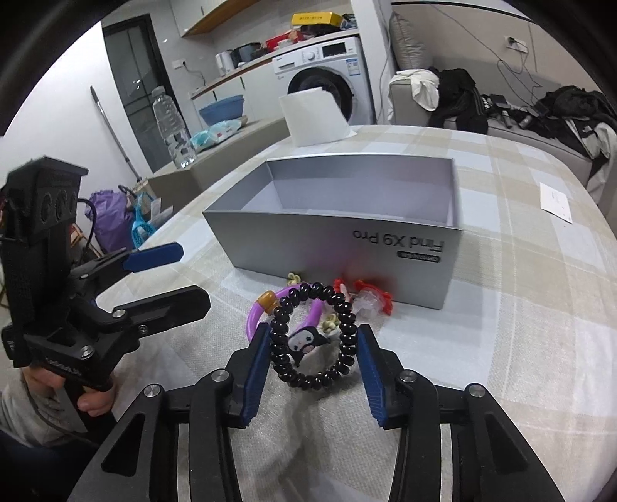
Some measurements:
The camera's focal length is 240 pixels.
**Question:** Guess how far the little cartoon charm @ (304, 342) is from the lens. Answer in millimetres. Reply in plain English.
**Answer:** Seen from the camera, the little cartoon charm @ (304, 342) lies at a depth of 121 millimetres.

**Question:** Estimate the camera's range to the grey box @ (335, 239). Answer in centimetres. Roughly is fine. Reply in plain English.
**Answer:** The grey box @ (335, 239) has a depth from the camera of 13 centimetres.

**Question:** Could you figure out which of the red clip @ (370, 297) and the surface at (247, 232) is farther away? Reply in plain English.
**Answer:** Of the red clip @ (370, 297) and the surface at (247, 232), the one with the larger depth is the surface at (247, 232).

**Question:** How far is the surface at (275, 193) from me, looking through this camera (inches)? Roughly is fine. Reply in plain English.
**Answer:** The surface at (275, 193) lies at roughly 10 inches from the camera.

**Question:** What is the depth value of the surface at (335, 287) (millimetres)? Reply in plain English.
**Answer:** The surface at (335, 287) appears at a camera distance of 148 millimetres.

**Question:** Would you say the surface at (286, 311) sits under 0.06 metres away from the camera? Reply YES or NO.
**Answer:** NO

